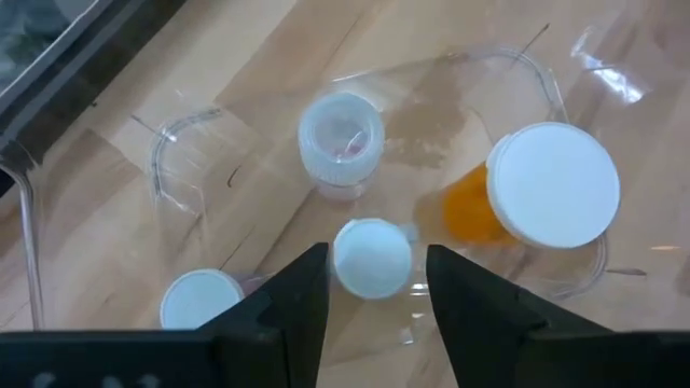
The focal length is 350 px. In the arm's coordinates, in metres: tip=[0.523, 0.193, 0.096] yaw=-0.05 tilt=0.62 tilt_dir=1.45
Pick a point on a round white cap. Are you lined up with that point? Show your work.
Round white cap: pixel (341, 136)
Where the gripper would land if lowered straight down: (376, 261)
Gap right in the image ≈ -0.012 m
Gap up in the image ≈ 0.045 m
Image right, in the arm's axes = (cos(yaw), sin(yaw)) = (cos(-0.05), sin(-0.05)) = (0.999, -0.050)
Image up, in the arm's axes = (-sin(yaw), cos(yaw)) = (0.050, 0.999)
Move = gap right · image right + gap up · image up = -0.012 · (0.999, -0.050) + 0.045 · (0.050, 0.999) = (-0.010, 0.046) m
Target = tip + move = (0.523, 0.193) + (-0.010, 0.046) = (0.513, 0.239) m
Length of the move = √((-0.010)² + 0.046²) = 0.047 m
Lined up (within 0.02 m)? 0.047 ≥ 0.02, so no
